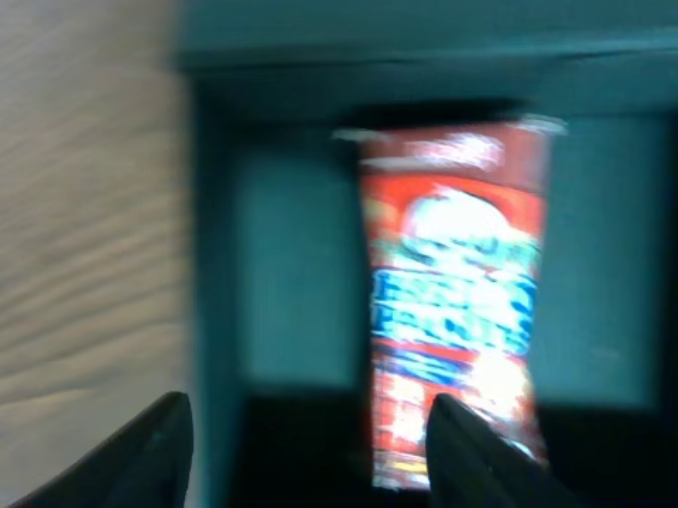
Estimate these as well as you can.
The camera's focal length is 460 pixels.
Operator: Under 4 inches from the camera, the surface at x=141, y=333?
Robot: No.
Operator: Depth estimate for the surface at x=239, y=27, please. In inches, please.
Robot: That's 5.8 inches.
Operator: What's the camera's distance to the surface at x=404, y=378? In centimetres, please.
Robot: The surface at x=404, y=378 sits about 17.6 centimetres away.
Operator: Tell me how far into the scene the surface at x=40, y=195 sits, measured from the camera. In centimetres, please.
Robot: Somewhere near 22.9 centimetres.
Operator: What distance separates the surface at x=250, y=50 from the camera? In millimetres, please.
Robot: 146 millimetres or so.
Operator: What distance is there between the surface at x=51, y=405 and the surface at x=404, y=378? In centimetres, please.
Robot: It comes to 19.5 centimetres.
